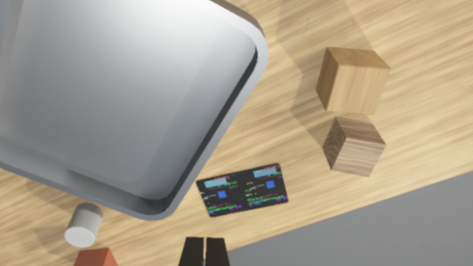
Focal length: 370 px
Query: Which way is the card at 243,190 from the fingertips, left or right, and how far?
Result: Right: 1.3 inches.
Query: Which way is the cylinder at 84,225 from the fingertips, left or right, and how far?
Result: Left: 4.9 inches.
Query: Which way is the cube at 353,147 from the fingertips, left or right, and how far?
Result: Right: 4.6 inches.
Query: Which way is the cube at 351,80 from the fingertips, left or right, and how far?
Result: Right: 4.0 inches.
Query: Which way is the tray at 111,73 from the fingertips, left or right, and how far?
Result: Left: 3.3 inches.
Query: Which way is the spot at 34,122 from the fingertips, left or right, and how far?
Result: Left: 6.3 inches.
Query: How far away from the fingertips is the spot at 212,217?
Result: 10.4 inches.
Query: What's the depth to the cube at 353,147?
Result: 12.1 inches.
